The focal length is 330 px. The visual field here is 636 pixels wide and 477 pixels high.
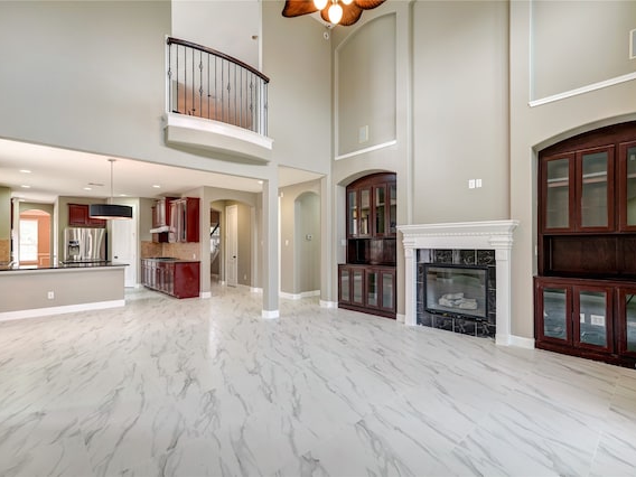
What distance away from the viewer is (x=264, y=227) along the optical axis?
579 cm

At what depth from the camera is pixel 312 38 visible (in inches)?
255

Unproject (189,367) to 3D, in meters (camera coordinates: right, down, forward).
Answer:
(-1.36, 1.37, 3.42)

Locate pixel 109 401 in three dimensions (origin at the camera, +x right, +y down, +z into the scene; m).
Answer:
(-1.74, 1.36, 2.68)

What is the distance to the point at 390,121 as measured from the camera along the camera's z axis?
5838 millimetres

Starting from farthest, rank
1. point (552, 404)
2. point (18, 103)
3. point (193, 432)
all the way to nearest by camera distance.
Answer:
point (18, 103), point (552, 404), point (193, 432)

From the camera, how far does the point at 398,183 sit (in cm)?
560

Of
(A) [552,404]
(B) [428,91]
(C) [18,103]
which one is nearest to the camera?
(A) [552,404]

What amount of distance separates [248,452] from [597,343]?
3970 mm

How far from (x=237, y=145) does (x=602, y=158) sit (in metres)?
4.78

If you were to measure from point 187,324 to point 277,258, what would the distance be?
1.85 meters

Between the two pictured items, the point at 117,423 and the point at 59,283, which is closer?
the point at 117,423

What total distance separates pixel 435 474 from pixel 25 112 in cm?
509

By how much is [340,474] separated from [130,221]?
10189 millimetres

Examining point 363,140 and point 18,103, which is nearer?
point 18,103

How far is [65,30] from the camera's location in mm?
3817

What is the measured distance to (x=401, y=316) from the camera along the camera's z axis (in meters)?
5.54

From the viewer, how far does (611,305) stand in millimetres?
3625

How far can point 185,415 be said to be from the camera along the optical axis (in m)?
2.44

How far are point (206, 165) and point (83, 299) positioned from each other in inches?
151

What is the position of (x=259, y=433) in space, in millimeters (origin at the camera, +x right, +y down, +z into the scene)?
(-407, 1347, 2234)

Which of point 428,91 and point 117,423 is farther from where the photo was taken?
point 428,91

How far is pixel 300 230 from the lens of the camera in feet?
26.3
